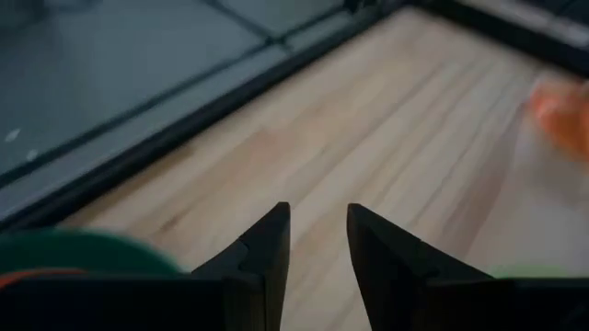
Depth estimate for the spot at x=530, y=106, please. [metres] That's 0.402 metres.
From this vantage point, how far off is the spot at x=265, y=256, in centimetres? Roughly 6.7 centimetres.
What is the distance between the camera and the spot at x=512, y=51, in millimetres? Looks like 485 millimetres.
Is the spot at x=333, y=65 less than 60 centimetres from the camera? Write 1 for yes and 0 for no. 1
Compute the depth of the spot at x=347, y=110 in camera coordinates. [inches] Roughly 14.2 inches.
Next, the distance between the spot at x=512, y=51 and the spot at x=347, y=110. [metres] Looks like 0.341 metres.
